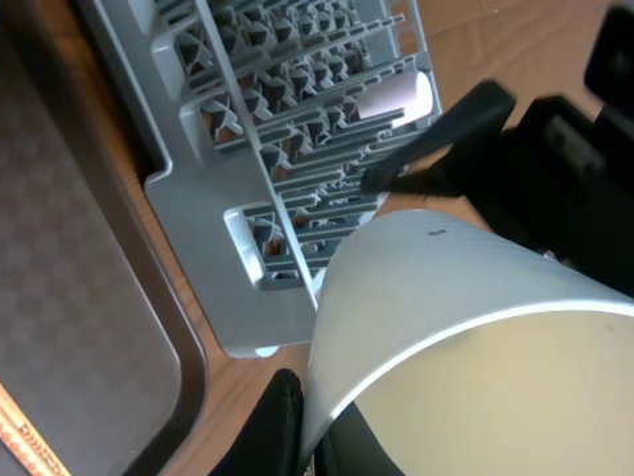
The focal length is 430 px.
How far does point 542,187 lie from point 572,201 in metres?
0.016

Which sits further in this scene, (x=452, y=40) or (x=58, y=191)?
(x=452, y=40)

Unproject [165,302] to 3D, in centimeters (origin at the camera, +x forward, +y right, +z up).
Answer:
(29.3, -10.5, -4.4)

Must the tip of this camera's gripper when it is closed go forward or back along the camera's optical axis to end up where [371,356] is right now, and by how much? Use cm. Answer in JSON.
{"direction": "back", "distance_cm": 3.1}

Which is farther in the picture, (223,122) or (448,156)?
(223,122)

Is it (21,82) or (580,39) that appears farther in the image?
(580,39)

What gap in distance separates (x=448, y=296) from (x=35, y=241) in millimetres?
240

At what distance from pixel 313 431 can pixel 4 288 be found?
0.715 feet

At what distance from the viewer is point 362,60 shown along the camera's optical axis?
0.590 metres

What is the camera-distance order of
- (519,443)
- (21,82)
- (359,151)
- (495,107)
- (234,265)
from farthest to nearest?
(359,151)
(234,265)
(21,82)
(495,107)
(519,443)

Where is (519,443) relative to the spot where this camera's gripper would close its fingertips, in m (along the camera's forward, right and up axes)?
(0.010, 0.054, -0.016)

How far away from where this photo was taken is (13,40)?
230mm

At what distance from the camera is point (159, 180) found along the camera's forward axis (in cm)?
28.9

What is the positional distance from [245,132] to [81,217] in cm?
11.3

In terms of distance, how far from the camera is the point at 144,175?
29.9 centimetres

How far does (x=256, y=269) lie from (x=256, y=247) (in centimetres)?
1.7

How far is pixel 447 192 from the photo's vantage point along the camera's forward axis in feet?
0.756

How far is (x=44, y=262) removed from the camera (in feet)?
0.766

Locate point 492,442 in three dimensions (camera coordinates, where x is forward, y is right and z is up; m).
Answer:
(0.108, 0.044, -0.051)

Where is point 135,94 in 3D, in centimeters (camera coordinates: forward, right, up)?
(26.4, -11.4, 9.0)

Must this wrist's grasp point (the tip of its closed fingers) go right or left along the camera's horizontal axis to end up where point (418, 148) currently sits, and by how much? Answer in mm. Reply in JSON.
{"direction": "right", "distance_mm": 51}

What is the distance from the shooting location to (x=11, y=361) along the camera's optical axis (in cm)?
21.3

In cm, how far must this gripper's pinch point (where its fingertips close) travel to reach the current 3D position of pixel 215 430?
27.6

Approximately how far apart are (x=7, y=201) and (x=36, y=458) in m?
0.136

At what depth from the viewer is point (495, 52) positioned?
730 mm

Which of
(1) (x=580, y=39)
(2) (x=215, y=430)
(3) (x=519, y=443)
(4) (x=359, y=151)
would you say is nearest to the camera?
(3) (x=519, y=443)

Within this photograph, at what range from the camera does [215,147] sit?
26.5 centimetres
